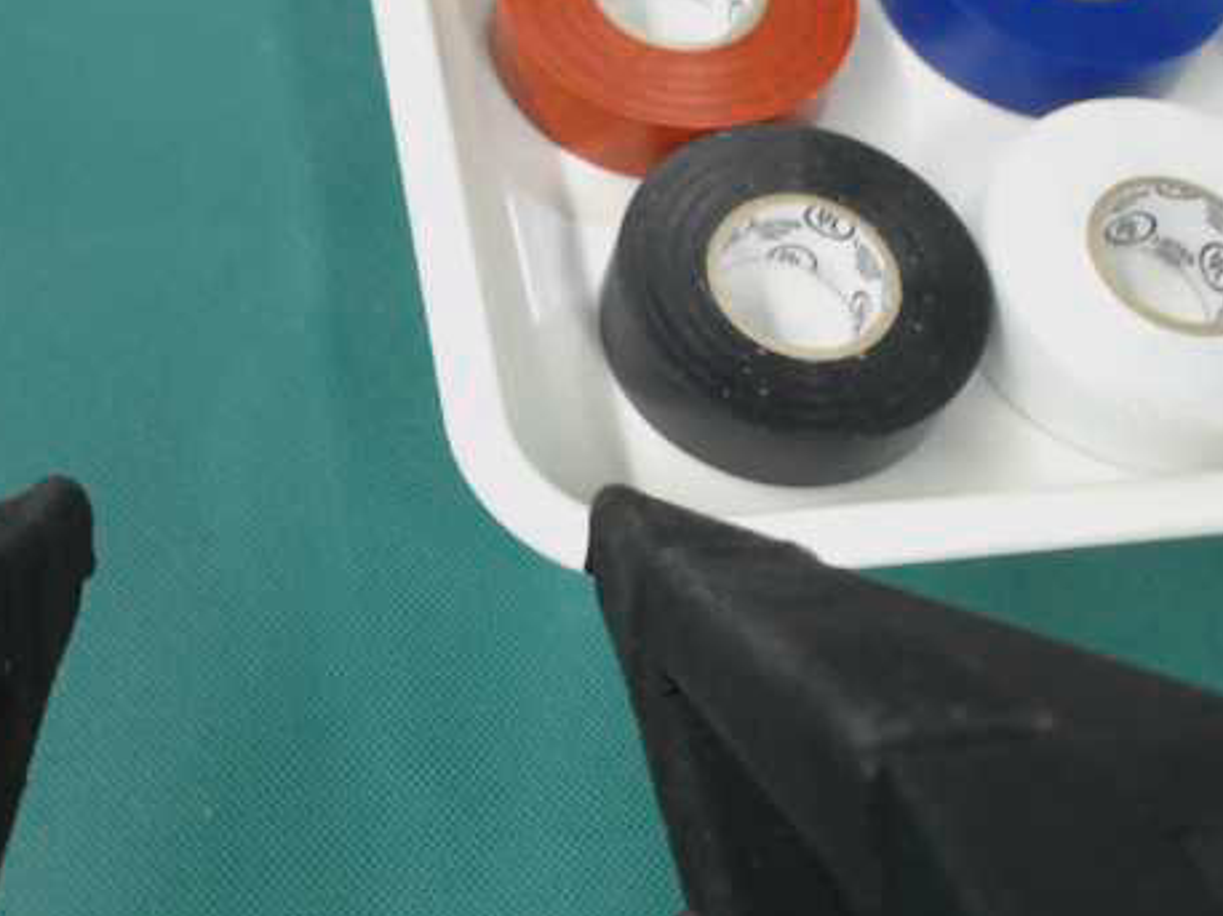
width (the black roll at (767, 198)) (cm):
6.9
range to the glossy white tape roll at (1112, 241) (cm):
34.5
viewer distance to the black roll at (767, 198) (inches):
13.1
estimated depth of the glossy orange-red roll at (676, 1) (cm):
37.9
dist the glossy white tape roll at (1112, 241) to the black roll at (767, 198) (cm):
7.2
